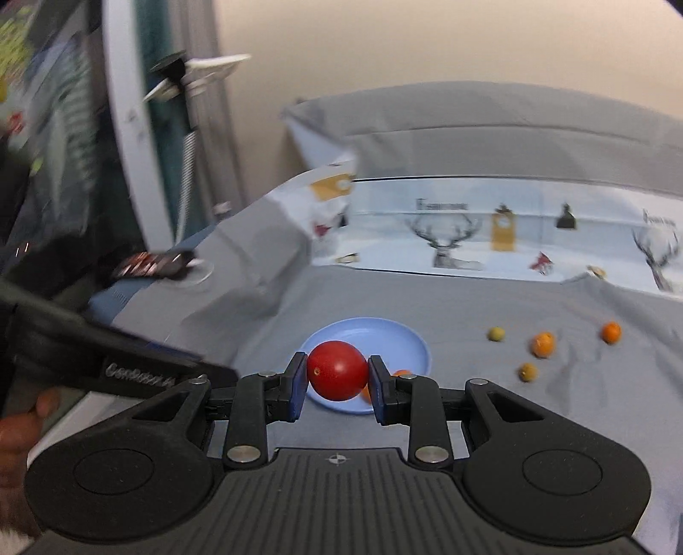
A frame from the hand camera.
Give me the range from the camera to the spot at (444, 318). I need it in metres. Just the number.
0.544
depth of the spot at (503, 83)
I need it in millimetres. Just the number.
574
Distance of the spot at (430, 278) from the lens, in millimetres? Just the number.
663
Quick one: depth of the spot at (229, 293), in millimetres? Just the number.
478
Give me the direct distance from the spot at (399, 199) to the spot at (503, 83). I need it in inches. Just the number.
16.0
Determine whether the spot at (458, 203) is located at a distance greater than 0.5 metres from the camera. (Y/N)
Y
